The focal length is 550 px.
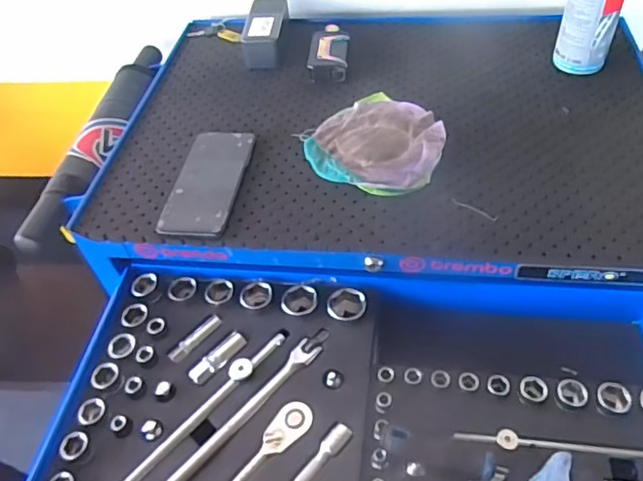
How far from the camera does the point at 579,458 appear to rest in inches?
19.40

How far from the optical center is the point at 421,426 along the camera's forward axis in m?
0.522

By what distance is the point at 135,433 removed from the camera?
0.542 meters

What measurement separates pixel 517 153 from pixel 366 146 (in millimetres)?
174

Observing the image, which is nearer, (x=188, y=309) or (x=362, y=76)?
(x=188, y=309)

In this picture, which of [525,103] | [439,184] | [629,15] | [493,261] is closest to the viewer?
[493,261]

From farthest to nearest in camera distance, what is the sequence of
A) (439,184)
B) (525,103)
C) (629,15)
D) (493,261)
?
(629,15), (525,103), (439,184), (493,261)

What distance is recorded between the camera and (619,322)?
2.048 feet

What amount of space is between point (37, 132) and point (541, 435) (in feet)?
5.749

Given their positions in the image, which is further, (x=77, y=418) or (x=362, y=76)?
(x=362, y=76)

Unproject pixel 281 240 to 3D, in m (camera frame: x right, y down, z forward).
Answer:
(-0.042, 0.000, 0.580)

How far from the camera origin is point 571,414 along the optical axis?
1.687 feet

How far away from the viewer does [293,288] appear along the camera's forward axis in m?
0.623

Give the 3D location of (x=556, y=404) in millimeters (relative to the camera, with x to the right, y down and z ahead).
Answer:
(219, 153, 522)

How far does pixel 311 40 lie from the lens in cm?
76.8

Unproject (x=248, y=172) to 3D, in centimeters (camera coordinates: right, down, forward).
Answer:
(-8.5, -8.0, 64.1)

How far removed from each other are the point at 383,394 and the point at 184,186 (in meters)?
0.314

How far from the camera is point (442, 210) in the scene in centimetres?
57.7

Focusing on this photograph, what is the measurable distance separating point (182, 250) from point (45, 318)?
34.07 inches

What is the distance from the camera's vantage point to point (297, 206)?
60.5 centimetres

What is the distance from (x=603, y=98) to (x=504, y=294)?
0.272m

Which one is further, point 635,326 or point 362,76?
point 362,76

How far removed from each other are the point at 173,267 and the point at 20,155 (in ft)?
4.619
